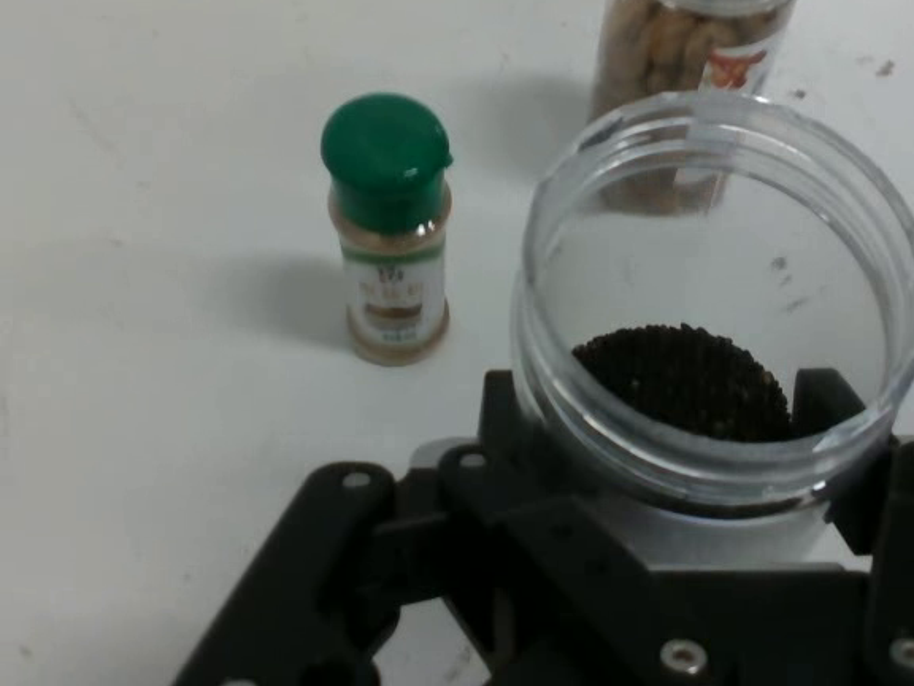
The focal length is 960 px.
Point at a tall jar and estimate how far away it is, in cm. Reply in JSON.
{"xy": [700, 2], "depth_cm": 30.6}
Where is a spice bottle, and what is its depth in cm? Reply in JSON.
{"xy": [386, 153], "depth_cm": 27.0}
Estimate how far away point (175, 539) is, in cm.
31.1
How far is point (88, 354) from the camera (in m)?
0.345
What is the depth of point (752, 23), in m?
0.312
